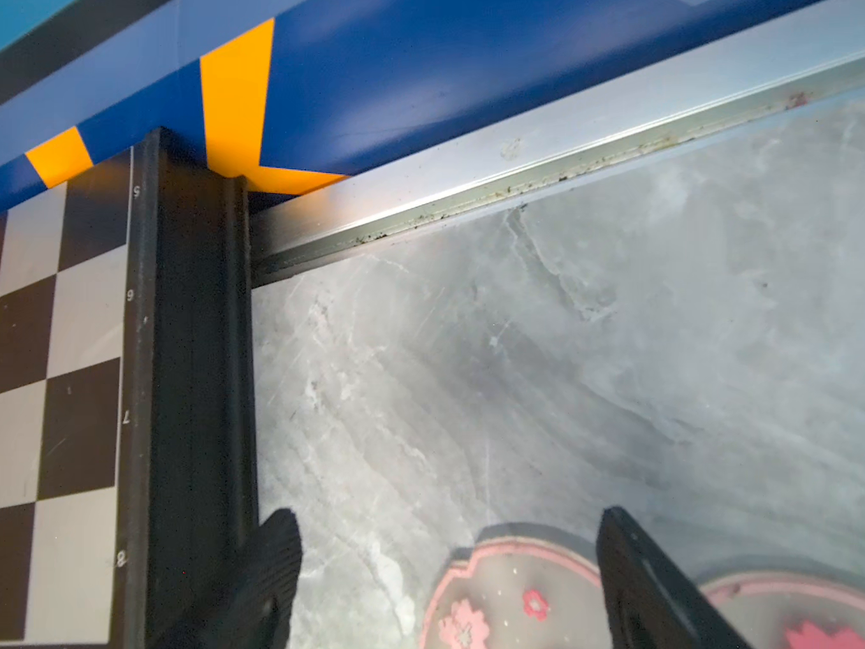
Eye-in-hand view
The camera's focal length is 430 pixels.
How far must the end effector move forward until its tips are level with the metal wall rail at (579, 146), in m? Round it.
0.09 meters
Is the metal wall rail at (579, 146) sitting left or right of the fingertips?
right
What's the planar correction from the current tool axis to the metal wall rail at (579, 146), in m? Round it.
right by 0.05 meters / up by 0.06 meters
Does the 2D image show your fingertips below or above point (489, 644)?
above
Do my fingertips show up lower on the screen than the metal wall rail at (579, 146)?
yes
